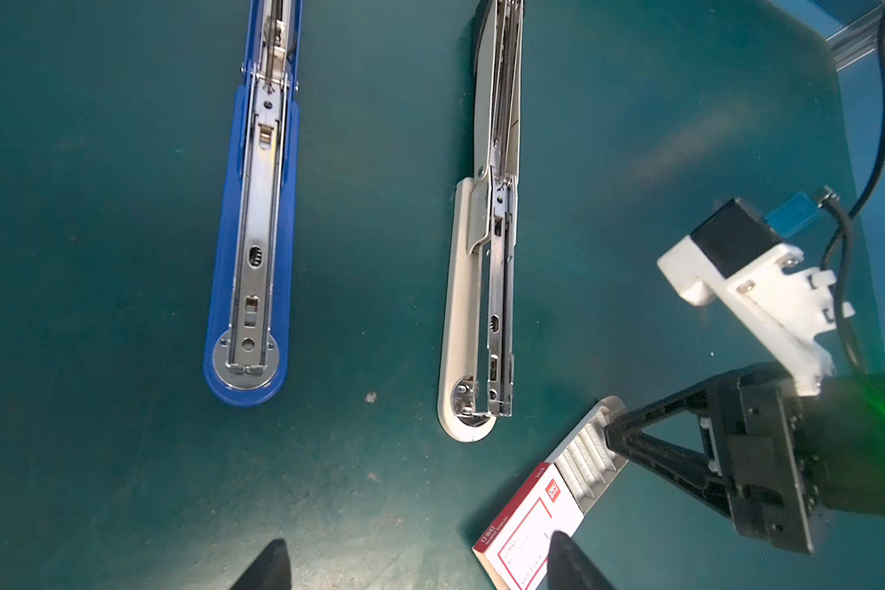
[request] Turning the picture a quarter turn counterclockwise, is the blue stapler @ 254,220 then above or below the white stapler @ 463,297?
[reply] below
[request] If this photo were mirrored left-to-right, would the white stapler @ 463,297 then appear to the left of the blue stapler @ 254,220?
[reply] yes
